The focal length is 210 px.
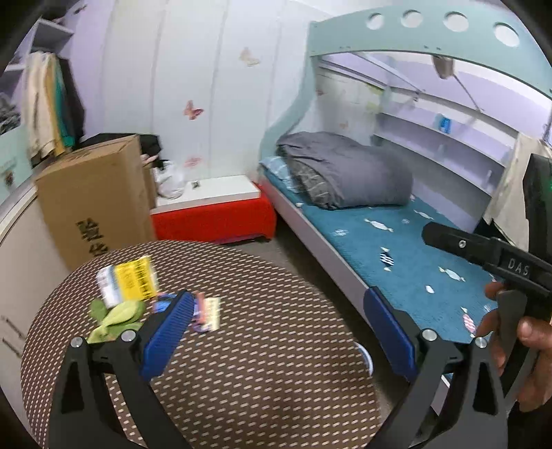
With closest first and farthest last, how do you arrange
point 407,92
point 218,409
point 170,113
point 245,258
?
point 218,409, point 245,258, point 170,113, point 407,92

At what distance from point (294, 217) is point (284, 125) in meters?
0.722

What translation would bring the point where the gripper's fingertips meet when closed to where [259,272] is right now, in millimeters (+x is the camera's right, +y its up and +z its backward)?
(-31, -35, -218)

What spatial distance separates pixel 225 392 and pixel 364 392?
167mm

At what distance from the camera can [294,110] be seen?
1.366 metres

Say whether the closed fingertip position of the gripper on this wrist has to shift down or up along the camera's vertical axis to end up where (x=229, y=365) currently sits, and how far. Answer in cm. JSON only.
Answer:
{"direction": "down", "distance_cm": 12.9}

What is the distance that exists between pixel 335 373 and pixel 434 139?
178.9cm

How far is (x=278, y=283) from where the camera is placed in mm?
335

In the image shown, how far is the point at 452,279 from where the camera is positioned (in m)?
0.753

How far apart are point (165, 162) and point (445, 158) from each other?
1984 mm

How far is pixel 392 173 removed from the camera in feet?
3.935

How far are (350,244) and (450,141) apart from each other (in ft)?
4.077

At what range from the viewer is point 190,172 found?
134.3 centimetres

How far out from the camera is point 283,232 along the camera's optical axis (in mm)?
1635

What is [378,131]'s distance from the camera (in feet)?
5.670

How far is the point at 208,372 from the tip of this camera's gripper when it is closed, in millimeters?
175

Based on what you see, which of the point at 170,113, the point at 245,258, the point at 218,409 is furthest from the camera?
the point at 170,113

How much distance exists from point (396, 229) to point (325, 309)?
0.984 meters

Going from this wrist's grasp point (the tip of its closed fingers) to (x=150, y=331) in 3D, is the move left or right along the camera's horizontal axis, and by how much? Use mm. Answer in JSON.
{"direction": "left", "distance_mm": 52}

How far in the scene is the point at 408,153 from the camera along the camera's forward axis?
4.958 feet

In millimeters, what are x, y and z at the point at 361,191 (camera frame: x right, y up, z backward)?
(474, 221, -1131)

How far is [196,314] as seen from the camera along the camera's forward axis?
0.823ft

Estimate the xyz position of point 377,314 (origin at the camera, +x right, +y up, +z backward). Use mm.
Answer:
(49, -41, -90)

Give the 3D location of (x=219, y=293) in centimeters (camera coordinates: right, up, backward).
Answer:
(-8.9, -9.5, -30.5)

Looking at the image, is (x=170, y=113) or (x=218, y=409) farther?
(x=170, y=113)

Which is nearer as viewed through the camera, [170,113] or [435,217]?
[170,113]
